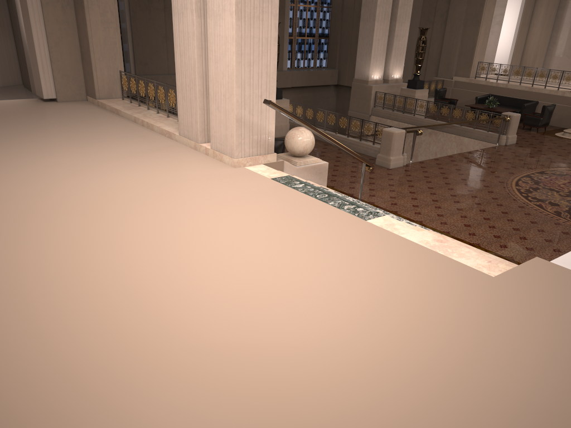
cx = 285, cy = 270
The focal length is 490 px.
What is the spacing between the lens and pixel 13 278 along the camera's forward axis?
397 centimetres

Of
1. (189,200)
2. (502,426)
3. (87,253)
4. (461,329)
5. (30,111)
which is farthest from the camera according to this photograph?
(30,111)

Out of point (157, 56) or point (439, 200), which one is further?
point (157, 56)

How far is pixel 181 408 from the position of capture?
9.06 feet

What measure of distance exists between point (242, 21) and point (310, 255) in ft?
11.7

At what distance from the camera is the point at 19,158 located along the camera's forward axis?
7.03 meters

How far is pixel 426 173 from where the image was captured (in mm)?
10788

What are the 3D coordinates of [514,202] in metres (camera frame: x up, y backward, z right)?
(1.29, -9.30, 4.33)

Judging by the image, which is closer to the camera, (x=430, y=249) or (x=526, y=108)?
(x=430, y=249)

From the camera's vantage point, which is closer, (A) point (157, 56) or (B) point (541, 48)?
(A) point (157, 56)

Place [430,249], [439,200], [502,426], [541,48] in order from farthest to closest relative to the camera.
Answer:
[541,48] > [439,200] > [430,249] > [502,426]

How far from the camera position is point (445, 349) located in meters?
3.37

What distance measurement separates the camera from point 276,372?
307cm

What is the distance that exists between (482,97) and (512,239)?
40.1ft

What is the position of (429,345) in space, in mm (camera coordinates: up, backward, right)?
(-522, -3396, 992)

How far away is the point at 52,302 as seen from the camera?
368 centimetres

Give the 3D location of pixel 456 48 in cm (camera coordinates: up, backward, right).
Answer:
(859, -1898, 662)

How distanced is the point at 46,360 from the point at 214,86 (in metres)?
5.05

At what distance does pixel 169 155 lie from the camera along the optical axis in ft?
24.7

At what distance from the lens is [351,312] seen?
3740 millimetres

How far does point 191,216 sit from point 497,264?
314cm

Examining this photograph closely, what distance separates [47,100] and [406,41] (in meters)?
12.1

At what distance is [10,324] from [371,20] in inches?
629
